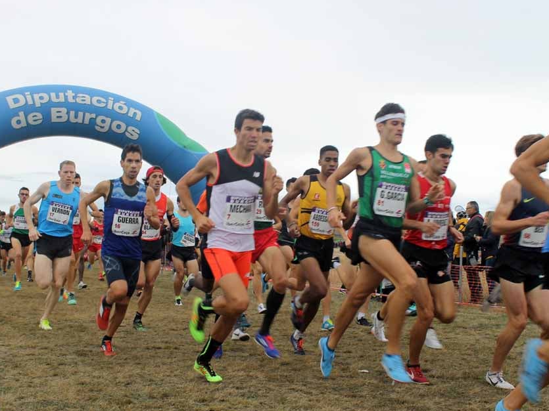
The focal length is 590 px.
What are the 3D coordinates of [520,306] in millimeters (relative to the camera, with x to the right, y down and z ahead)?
(2087, 857, 5058)

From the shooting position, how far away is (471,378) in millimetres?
5485

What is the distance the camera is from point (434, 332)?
7.50m

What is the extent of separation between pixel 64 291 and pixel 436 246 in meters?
8.93

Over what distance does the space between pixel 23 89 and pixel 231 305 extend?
41.7 ft

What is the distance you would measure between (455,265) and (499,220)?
9.14 m

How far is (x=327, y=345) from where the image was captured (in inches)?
212

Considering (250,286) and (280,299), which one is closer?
(280,299)

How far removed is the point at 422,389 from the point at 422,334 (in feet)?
1.52

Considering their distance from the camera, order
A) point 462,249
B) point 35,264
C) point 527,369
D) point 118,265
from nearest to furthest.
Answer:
point 527,369
point 118,265
point 35,264
point 462,249

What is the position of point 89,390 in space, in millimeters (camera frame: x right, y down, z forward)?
(-1498, 1501, 4809)

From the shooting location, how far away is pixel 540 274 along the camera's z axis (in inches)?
204

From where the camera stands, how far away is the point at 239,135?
5187 mm

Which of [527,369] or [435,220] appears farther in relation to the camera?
[435,220]

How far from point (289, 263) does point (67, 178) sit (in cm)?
355

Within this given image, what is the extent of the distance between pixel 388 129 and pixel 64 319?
6196 mm

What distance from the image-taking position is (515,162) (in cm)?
322

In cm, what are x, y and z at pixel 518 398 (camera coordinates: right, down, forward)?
(143, 113, 348)

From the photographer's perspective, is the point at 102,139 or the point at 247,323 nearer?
the point at 247,323

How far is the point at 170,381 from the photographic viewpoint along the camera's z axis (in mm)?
5203

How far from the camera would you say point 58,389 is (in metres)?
4.78

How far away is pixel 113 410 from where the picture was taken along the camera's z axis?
425cm

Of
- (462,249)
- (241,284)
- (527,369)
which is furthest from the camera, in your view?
(462,249)
